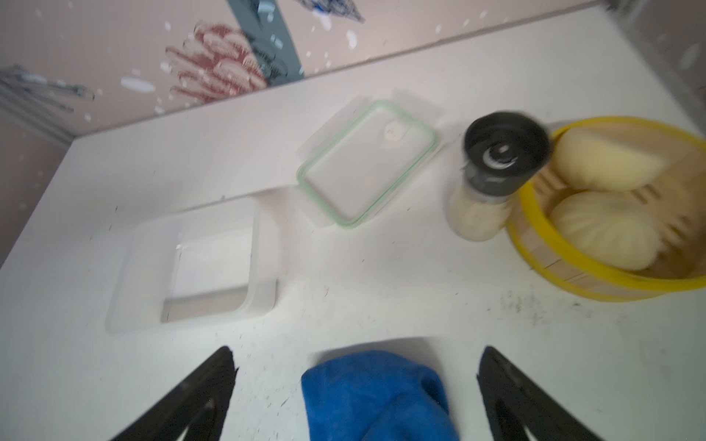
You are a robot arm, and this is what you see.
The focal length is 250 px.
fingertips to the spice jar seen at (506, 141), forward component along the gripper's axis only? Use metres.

Roughly 0.154 m ahead of the tips.

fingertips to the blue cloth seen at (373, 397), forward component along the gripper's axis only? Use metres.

Roughly 0.071 m ahead of the tips.

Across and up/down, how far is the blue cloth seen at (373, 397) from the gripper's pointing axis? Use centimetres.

The gripper should go 1.8 cm right and 14.7 cm down.

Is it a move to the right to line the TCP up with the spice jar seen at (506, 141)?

Yep.

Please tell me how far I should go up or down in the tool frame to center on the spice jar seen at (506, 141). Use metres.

The TCP, moving up or down in the tool frame to center on the spice jar seen at (506, 141), needs to go 0.048 m up.

